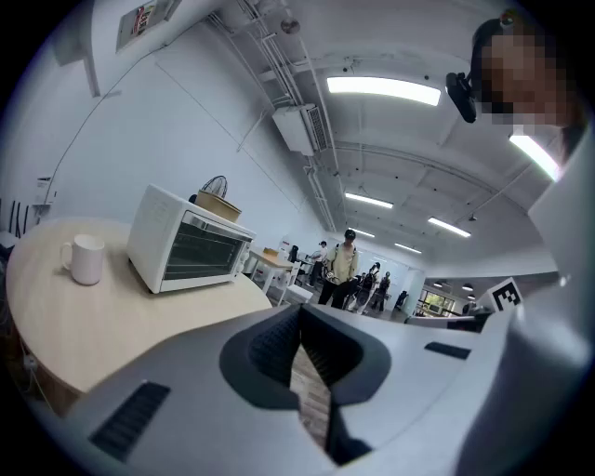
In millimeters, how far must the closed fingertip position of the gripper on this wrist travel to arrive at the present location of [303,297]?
2040

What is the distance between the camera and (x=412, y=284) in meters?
4.626

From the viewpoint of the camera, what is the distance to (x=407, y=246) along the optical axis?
15.999ft

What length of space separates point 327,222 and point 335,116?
12.527 ft

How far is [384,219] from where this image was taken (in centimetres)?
479.8

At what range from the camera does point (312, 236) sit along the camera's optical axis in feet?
18.808

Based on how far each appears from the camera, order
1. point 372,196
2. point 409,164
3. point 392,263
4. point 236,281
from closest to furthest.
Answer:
point 236,281, point 409,164, point 372,196, point 392,263

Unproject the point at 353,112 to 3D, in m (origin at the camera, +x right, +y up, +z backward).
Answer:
(0.934, 2.090, -1.799)

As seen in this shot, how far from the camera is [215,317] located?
1.106ft

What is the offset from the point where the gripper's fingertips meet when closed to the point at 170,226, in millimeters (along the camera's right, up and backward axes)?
(-307, 79, -153)

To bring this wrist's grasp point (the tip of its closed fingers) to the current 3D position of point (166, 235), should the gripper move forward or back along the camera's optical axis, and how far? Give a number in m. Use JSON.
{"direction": "forward", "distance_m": 0.152}

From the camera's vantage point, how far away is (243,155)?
77.15 inches

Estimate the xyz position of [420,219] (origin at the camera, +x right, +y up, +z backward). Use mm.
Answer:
(3891, 557, -3601)

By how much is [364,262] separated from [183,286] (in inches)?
229.99

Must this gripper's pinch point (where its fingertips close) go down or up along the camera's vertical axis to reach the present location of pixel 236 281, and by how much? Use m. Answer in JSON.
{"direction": "down", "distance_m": 0.176}

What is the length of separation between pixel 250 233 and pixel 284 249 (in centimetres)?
342.5

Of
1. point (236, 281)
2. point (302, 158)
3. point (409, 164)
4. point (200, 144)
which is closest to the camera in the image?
point (236, 281)

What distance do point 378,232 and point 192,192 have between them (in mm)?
6126

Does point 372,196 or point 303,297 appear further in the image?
point 372,196

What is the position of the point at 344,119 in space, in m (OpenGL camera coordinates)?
(0.830, 2.114, -2.004)

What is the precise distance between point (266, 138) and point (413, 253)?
6.410 m

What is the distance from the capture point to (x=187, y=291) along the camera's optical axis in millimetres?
373

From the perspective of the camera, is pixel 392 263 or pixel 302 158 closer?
pixel 302 158

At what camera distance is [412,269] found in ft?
15.522

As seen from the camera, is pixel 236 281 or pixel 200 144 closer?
pixel 236 281

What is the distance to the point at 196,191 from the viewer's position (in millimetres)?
1548

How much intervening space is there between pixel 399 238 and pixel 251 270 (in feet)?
18.706
